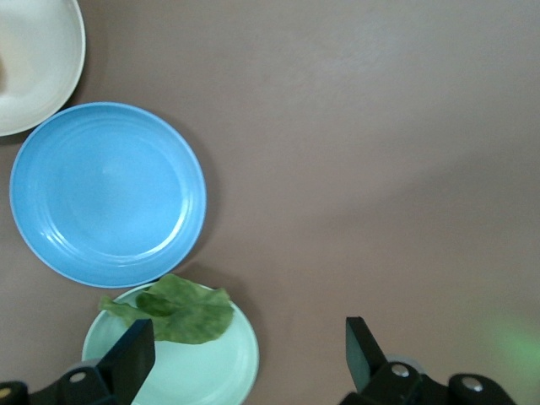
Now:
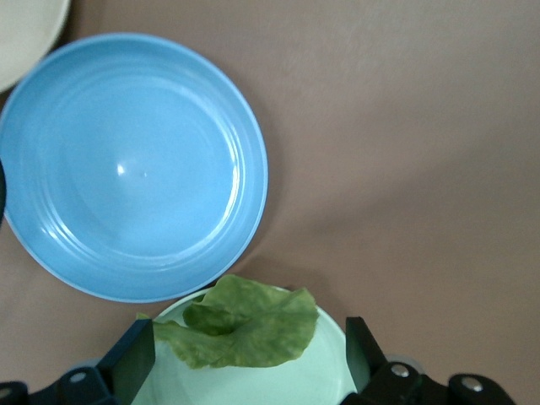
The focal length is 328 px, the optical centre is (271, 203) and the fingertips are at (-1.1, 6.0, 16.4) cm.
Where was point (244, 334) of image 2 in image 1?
[178, 318]
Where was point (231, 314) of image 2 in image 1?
[170, 302]
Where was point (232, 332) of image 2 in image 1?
[169, 315]
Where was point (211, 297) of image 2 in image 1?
[155, 288]
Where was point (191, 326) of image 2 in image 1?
[141, 308]
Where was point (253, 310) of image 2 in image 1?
[186, 300]
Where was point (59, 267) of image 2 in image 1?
[49, 258]
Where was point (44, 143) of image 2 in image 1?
[48, 167]
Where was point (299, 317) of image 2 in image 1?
[221, 309]
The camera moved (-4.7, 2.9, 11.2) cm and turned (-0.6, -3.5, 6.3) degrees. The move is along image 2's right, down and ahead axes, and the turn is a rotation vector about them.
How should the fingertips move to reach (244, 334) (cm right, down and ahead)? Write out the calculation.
Same point in image 1: (178, 318)
Lens distortion: small
Without the rotation = (178, 318) rotated by (0.6, 3.5, -6.3) degrees = (212, 321)
Parallax in x = 212 − 244 = -32 px
Pixels from centre = 212 − 271 = -59 px
Depth = (focal length × move right − pixels from centre × move ahead) / parallax = (328 × (-4.7) − (-59) × 11.2) / (-32) = (-1541.6 − (-660.8)) / (-32) = -880.8 / (-32) = 27.5 cm
Right of the camera = (x − centre x) × depth / focal length = (244 − 271) × 27.5 / 328 = -2.3 cm
Down from the camera = (y − centre y) × depth / focal length = (334 − 203) × 27.5 / 328 = 11.0 cm
Offset = (right, down, depth) − fingertips = (-2.3, 11.0, 27.5) − (-1.1, 6.0, 16.4) = (-1.2, 5.0, 11.1) cm
Is that point where the fingertips would close? no
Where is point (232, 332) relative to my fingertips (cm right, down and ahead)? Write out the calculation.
Same point in image 1: (169, 315)
Lens distortion: small
Without the rotation = (169, 315) rotated by (0.6, 3.5, -6.3) degrees = (203, 319)
Parallax in x = 203 − 232 = -29 px
Pixels from centre = 203 − 271 = -68 px
Depth = (focal length × move right − pixels from centre × move ahead) / parallax = (328 × (-4.7) − (-68) × 11.2) / (-29) = (-1541.6 − (-761.6)) / (-29) = -780 / (-29) = 26.9 cm
Right of the camera = (x − centre x) × depth / focal length = (232 − 271) × 26.9 / 328 = -3.2 cm
Down from the camera = (y − centre y) × depth / focal length = (332 − 203) × 26.9 / 328 = 10.6 cm
Offset = (right, down, depth) − fingertips = (-3.2, 10.6, 26.9) − (-1.1, 6.0, 16.4) = (-2.1, 4.6, 10.5) cm
Is that point where the fingertips would close? no
